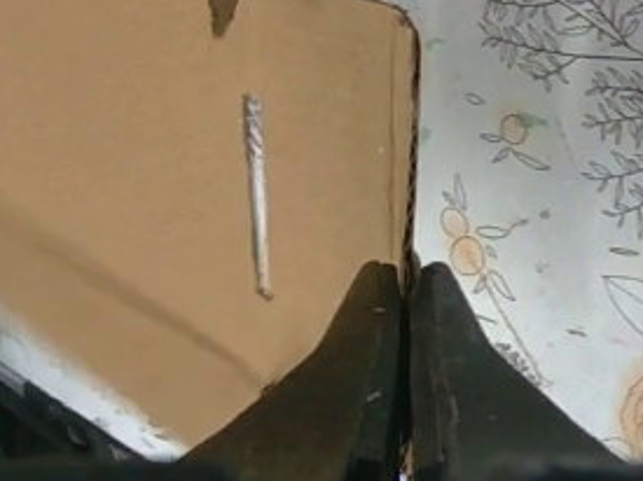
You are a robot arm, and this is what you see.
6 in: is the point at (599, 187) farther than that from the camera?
yep
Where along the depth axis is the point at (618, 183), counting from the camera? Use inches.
9.3
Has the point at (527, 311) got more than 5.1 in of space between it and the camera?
yep
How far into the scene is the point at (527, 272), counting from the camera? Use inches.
10.5
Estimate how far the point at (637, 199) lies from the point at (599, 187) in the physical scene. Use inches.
0.4
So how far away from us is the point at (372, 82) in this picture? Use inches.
5.8
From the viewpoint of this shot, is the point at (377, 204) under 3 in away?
nope
